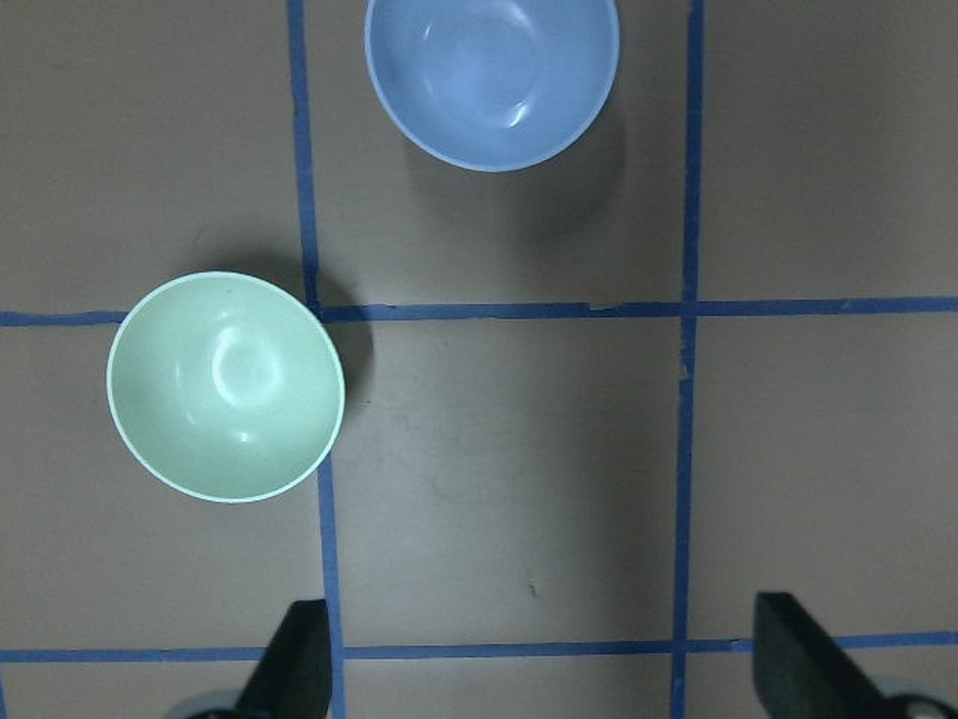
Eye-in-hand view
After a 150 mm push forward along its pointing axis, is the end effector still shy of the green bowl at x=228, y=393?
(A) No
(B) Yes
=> (B) Yes
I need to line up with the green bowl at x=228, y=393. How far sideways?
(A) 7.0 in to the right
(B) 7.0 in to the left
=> (B) 7.0 in to the left
